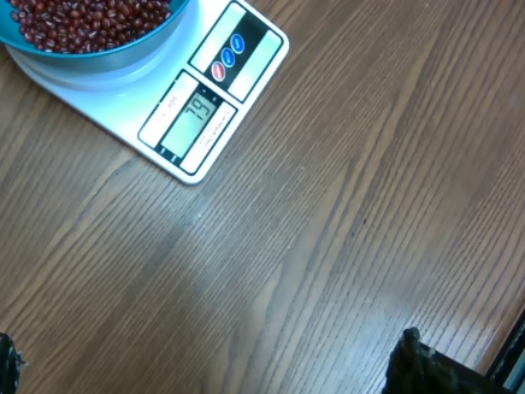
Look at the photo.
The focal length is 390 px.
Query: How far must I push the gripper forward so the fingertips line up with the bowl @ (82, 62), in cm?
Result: About 18 cm
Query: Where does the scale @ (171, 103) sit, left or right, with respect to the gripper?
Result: Left
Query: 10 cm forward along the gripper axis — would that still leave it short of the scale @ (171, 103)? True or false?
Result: True
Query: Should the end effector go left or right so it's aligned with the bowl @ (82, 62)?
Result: Left
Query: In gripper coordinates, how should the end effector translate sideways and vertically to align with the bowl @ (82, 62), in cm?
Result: Left: 8 cm / up: 5 cm
